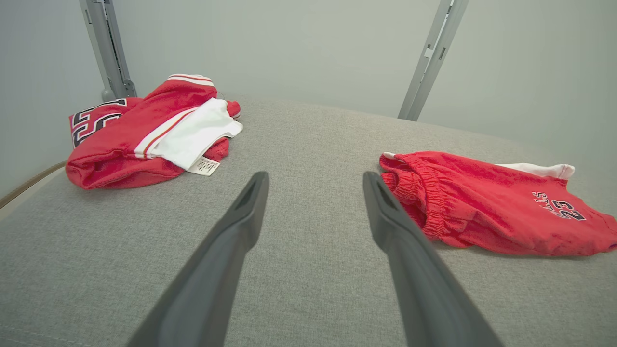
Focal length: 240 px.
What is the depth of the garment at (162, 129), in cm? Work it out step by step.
Real size ≈ 22.4 cm
Opposite edges: (65, 166), (236, 102)
Apparent size = √((236 - 65)² + (166 - 102)²) = 183 px
Distance = focal length · real size / apparent size = 240 · 22.4 / 183 = 29.4 cm
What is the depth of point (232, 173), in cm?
29.0
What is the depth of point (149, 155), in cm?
26.2
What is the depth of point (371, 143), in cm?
38.7
